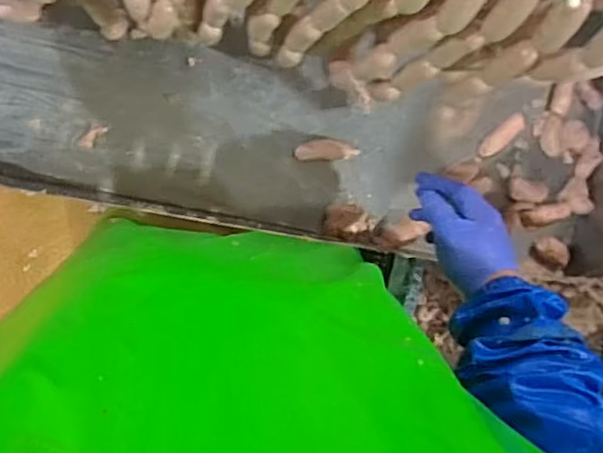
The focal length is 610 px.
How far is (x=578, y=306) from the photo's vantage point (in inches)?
45.32

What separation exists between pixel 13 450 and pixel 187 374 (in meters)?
0.077

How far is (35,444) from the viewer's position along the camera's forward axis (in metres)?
0.203

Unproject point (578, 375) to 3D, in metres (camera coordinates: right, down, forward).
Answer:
(0.209, 0.116, 0.497)

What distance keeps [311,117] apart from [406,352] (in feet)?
1.550

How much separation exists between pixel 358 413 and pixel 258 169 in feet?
1.635

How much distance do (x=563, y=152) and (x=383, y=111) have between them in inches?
9.89

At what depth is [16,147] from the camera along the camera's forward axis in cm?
63.5

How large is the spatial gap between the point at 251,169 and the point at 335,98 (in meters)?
0.130

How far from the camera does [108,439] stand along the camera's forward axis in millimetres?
213

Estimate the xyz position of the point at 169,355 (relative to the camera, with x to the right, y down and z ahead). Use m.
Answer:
(-0.059, 0.057, 0.264)

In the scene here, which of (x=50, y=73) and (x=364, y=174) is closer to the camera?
(x=50, y=73)

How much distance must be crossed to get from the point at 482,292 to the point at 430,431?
317mm

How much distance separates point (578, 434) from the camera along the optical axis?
0.446m

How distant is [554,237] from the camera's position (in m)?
0.824

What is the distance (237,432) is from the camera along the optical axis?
227mm

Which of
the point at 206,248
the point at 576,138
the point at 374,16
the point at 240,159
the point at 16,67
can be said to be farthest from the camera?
the point at 576,138

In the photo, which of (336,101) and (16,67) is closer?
(16,67)

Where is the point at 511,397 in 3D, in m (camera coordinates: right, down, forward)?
(0.157, 0.131, 0.483)

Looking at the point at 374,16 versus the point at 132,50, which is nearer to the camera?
the point at 374,16

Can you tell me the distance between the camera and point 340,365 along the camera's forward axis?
27.2 cm

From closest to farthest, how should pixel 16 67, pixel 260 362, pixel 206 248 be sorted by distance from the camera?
pixel 260 362
pixel 206 248
pixel 16 67

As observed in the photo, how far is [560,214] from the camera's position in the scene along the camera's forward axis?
32.22 inches
